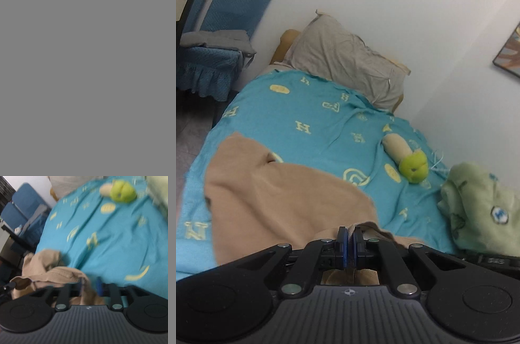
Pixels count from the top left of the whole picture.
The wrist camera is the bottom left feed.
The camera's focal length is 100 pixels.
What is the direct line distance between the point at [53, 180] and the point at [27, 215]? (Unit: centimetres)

63.1

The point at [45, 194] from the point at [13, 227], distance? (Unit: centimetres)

72.2

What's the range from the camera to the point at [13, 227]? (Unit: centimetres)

111.6

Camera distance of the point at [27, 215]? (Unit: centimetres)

105.1

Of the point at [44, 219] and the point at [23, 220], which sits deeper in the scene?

point at [23, 220]

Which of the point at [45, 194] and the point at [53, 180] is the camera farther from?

point at [45, 194]

